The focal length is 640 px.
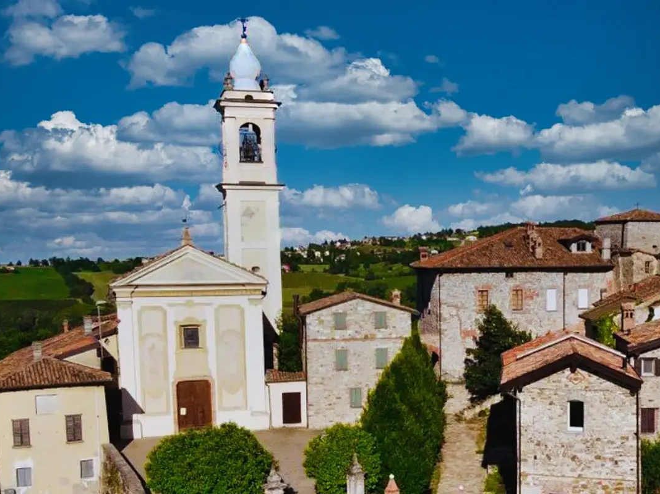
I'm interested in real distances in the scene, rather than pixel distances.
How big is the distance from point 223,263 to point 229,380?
223 inches

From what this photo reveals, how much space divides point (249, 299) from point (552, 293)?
692 inches

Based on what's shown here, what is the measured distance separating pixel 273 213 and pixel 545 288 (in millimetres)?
16133

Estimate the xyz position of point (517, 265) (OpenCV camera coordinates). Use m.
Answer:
(10.66, 1.04, 36.34)

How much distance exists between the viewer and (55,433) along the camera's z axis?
2527 cm

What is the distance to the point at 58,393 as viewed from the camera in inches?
1000

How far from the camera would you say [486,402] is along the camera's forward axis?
35.2m

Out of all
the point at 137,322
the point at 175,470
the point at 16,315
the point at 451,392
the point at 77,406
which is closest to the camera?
the point at 175,470

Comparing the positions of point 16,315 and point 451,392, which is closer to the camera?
point 451,392

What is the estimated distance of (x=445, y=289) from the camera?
120ft

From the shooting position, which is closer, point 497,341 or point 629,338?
point 629,338

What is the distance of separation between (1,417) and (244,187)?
51.9 feet

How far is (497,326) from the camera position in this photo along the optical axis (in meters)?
35.3

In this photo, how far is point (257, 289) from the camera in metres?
31.4

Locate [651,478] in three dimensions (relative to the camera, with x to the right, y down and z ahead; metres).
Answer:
(12.48, 9.02, 24.77)

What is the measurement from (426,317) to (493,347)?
4.92 meters

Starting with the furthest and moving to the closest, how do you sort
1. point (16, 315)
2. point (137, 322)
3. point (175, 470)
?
point (16, 315), point (137, 322), point (175, 470)

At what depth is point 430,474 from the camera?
25.5 meters

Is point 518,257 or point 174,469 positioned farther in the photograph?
point 518,257

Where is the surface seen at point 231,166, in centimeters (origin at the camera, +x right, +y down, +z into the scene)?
(-530, -432, 3432)

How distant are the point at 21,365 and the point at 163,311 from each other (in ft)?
21.2

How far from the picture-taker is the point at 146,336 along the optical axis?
30368 millimetres

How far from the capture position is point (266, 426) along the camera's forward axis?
31.4m
